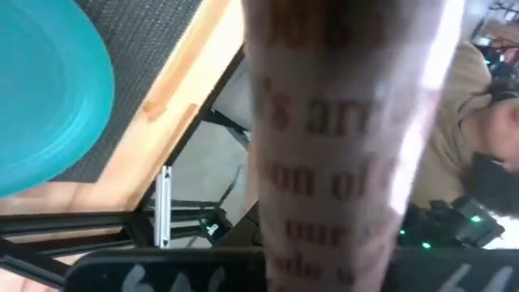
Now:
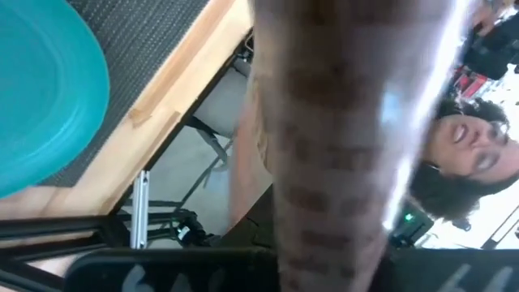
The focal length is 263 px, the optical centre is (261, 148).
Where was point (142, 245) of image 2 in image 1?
[165, 242]
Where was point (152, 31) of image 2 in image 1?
[156, 17]
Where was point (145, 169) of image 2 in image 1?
[166, 164]
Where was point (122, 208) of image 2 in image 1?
[148, 205]
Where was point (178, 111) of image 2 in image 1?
[194, 103]
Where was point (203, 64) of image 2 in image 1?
[215, 51]
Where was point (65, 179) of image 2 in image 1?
[86, 175]
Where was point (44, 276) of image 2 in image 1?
[65, 269]
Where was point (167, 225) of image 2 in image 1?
[196, 223]
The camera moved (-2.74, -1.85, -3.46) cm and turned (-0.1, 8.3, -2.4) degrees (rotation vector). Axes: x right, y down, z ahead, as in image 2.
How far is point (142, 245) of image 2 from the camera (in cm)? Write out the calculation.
Same point in image 1: (165, 242)
Lens distortion: small
Corrected for the turn = (165, 242) rotated by (0.1, -8.3, 2.4) degrees = (115, 243)
Shift in x = 115 - 142 = -27 px
Pixels from centre = 115 - 261 = -146 px
Depth = (focal length * move right - pixels from centre * move ahead) / shift = (263 * (-2.74) - (-146) * (-3.46)) / (-27) = (-720.62 - 505.16) / (-27) = -1225.78 / (-27) = 45.4 cm
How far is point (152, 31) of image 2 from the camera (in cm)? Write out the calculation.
Same point in image 1: (156, 17)
Lens distortion: small
Corrected for the turn = (156, 17) rotated by (0.1, -8.3, 2.4) degrees = (115, 2)
Shift in x = 115 - 152 = -37 px
Pixels from centre = 115 - 261 = -146 px
Depth = (focal length * move right - pixels from centre * move ahead) / shift = (263 * (-2.74) - (-146) * (-3.46)) / (-37) = (-720.62 - 505.16) / (-37) = -1225.78 / (-37) = 33.1 cm
